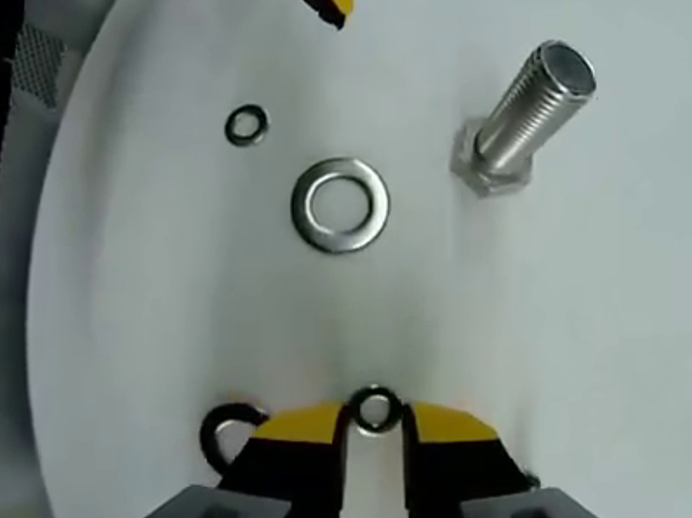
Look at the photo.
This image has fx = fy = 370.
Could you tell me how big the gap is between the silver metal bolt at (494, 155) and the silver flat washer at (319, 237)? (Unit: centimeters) 2.6 centimetres
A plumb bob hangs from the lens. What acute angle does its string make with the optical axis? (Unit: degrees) 8 deg
